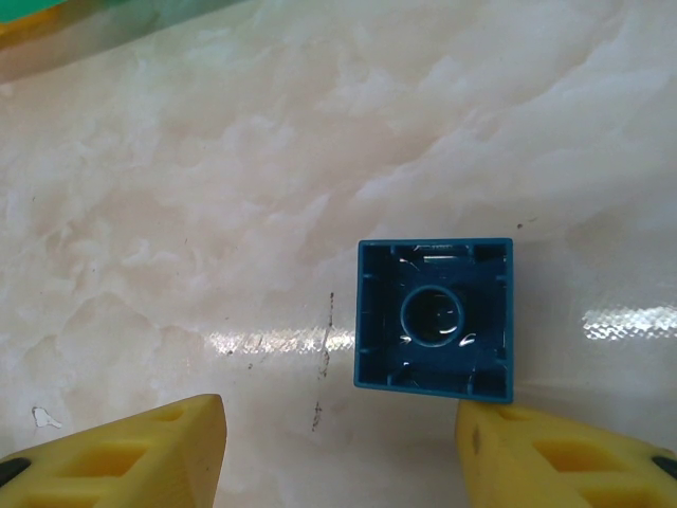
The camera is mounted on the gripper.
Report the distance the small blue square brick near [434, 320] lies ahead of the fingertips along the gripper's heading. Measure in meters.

About 0.010 m.

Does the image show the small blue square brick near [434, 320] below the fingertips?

No.

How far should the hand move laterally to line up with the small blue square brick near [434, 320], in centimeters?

From here, 2.1 cm right.

